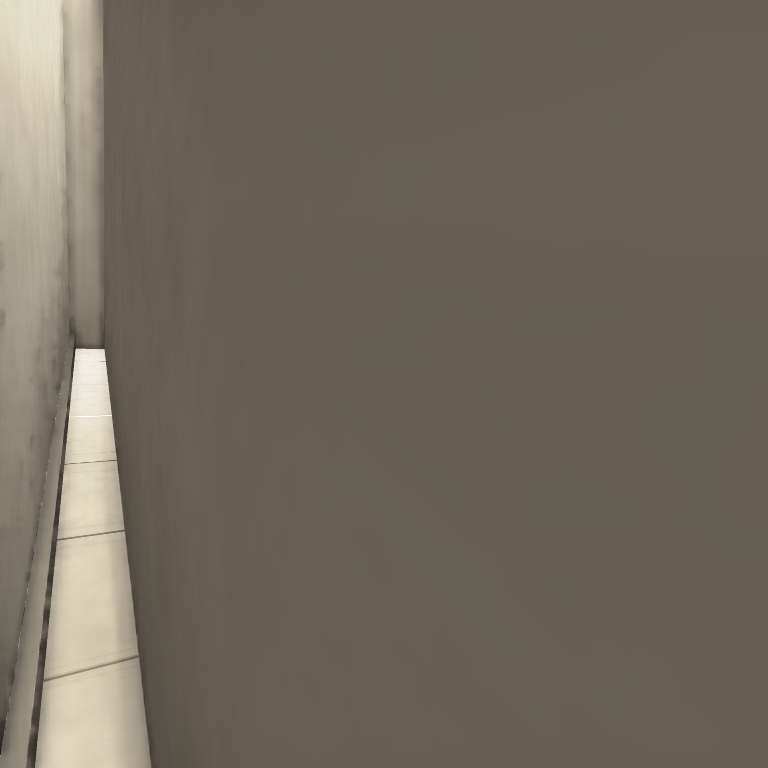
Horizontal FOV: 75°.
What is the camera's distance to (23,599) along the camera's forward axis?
878 mm

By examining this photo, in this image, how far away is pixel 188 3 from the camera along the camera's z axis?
0.42m

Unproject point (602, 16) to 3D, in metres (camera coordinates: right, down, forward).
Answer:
(0.037, -0.061, 0.084)

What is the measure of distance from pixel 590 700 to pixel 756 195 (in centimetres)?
8.3

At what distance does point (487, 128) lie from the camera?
0.11 m

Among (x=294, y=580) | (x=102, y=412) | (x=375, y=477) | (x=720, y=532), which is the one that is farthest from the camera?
(x=102, y=412)

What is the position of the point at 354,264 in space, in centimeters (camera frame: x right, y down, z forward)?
(-1.0, -3.9, 16.3)

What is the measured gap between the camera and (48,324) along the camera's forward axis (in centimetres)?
146.8

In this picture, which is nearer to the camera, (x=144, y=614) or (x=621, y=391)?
(x=621, y=391)

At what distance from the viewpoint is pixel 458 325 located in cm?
11.7

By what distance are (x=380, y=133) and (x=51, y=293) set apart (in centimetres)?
180.5

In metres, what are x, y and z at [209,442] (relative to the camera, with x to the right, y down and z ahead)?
(-0.128, 0.043, 0.367)

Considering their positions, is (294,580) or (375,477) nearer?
(375,477)

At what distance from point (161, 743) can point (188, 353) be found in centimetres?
54.7

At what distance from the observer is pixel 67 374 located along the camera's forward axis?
2170 mm

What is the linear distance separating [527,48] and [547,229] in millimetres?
37

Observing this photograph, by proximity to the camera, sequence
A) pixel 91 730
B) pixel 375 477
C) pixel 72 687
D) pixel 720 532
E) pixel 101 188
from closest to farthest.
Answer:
pixel 720 532 → pixel 375 477 → pixel 91 730 → pixel 72 687 → pixel 101 188

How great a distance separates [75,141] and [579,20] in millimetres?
3349

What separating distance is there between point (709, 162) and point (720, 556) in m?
0.05

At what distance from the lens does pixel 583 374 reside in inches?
3.45

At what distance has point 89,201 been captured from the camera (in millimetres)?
2802

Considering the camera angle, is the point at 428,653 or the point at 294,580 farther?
the point at 294,580

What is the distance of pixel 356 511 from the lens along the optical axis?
6.44 inches
